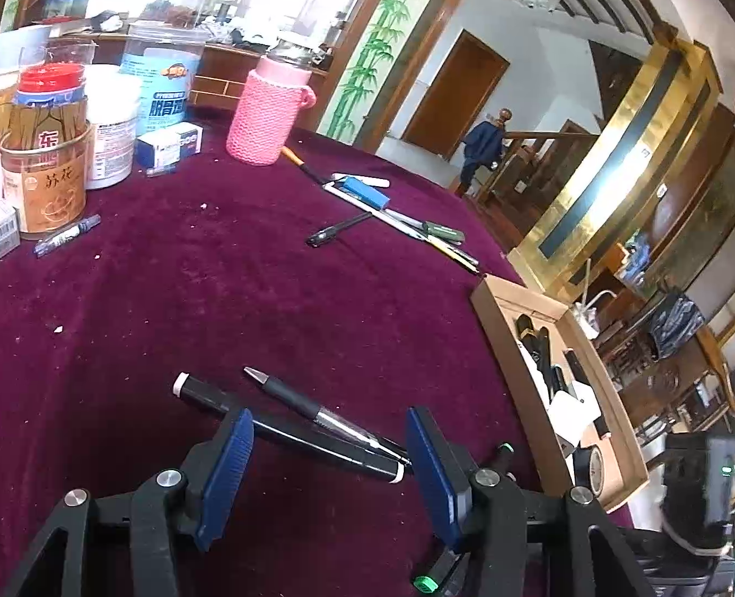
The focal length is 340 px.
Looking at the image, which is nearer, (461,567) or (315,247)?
(461,567)

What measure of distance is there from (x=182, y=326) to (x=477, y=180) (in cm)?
373.9

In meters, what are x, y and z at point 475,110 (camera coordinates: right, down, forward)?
(1.713, -2.871, 4.430)

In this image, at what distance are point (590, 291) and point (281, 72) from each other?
248.0 cm

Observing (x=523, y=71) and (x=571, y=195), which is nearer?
(x=571, y=195)

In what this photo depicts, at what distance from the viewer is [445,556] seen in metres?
0.157

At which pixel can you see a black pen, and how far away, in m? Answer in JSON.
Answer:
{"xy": [322, 411], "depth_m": 0.198}

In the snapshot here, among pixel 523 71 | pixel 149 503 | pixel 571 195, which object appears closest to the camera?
pixel 149 503

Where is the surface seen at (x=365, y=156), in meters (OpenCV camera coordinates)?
(0.001, -0.268, 0.601)

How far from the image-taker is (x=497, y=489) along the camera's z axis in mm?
68

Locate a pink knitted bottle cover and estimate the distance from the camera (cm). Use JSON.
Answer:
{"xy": [265, 110], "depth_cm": 35.6}

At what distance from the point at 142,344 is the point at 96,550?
0.158 metres

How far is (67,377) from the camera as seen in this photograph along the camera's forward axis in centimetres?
13.3

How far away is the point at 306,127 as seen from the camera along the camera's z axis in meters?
1.098

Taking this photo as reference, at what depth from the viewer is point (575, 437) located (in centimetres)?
26.4

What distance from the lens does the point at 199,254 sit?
0.824ft

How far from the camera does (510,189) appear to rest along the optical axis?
337.1 cm

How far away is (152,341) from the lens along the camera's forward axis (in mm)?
180

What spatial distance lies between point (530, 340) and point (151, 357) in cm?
39.7
